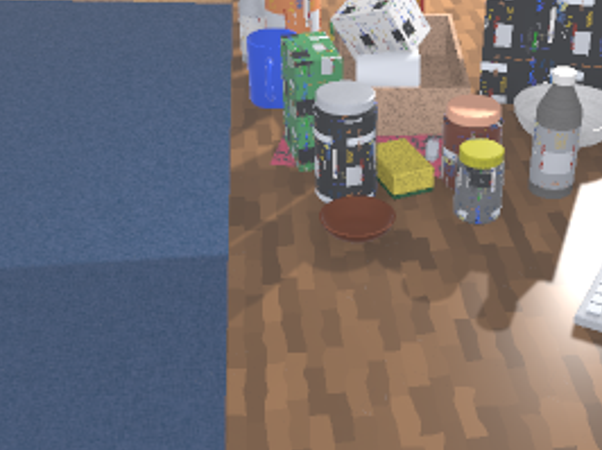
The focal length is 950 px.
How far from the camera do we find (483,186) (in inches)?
45.66

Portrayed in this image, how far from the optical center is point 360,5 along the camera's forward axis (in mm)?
1510

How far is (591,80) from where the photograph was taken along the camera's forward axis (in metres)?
1.426

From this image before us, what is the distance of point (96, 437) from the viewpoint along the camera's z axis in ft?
6.760

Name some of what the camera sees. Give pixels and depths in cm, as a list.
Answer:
- jar (478, 182): 115.7 cm
- box (551, 1): 138.2 cm

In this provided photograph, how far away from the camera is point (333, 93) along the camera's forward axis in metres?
1.188

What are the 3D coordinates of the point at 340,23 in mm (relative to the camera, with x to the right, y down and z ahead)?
(65, -323, 1529)

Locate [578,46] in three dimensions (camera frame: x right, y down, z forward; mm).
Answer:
(417, -269, 1405)

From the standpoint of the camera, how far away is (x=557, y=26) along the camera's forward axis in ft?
4.587

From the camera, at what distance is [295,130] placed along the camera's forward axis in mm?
1305

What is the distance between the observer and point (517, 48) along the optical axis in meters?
1.436
